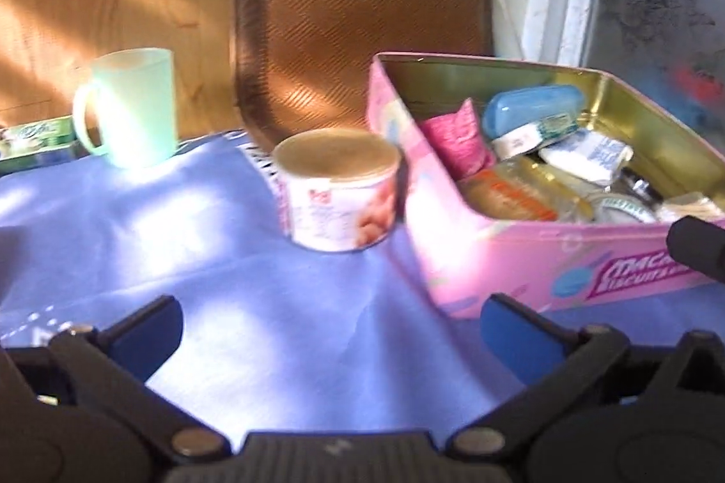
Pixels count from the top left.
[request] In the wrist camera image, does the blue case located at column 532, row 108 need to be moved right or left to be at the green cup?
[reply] Left
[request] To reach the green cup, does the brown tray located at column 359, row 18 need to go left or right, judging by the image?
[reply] Left
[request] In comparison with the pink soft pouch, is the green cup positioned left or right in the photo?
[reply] Left
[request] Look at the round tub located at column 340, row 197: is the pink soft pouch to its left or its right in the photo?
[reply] Right
